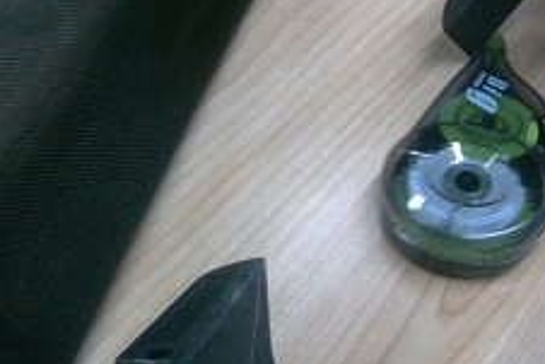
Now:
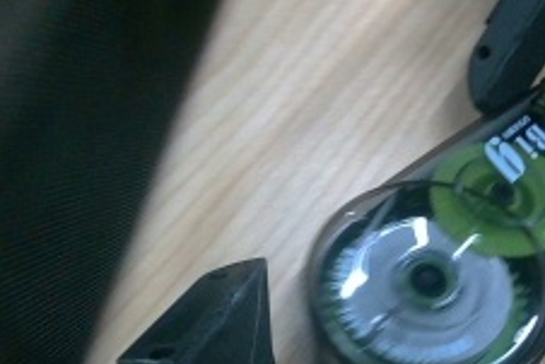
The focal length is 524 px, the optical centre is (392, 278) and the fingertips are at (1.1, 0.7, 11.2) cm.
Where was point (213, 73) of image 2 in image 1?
[223, 88]
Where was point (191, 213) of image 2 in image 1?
[196, 193]
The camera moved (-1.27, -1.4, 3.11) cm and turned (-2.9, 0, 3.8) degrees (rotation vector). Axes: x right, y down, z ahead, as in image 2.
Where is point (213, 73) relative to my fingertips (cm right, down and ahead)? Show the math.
Match in image 1: (223, 88)
Lens distortion: small
Without the rotation = (223, 88) rotated by (2.9, 0, -3.8) degrees = (206, 69)
Parallax in x = 206 - 213 = -7 px, too small to triangulate
Depth by eye ~ 14.7 cm
Right of the camera = (x - centre x) * depth / focal length = (213 - 392) * 14.7 / 524 = -5.0 cm
Down from the camera = (y - centre y) * depth / focal length = (73 - 278) * 14.7 / 524 = -5.8 cm
Offset = (right, down, depth) - fingertips = (-5.0, -5.8, 14.7) - (1.1, 0.7, 11.2) = (-6.1, -6.5, 3.5) cm
Is that point where the fingertips would close? no
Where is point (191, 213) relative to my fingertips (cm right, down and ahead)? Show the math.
Match in image 1: (196, 193)
Lens distortion: small
Without the rotation = (196, 193) rotated by (2.9, 0, -3.8) degrees = (188, 179)
Parallax in y = 179 - 213 = -34 px
Pixels from centre = 179 - 278 = -99 px
Depth = (focal length * move down - pixels from centre * move ahead) / parallax = (524 * (-1.4) - (-99) * 3.11) / (-34) = (-733.6 - (-307.89)) / (-34) = -425.71 / (-34) = 12.5 cm
Right of the camera = (x - centre x) * depth / focal length = (191 - 392) * 12.5 / 524 = -4.8 cm
Down from the camera = (y - centre y) * depth / focal length = (213 - 278) * 12.5 / 524 = -1.6 cm
Offset = (right, down, depth) - fingertips = (-4.8, -1.6, 12.5) - (1.1, 0.7, 11.2) = (-5.9, -2.3, 1.3) cm
Is that point where the fingertips would close? no
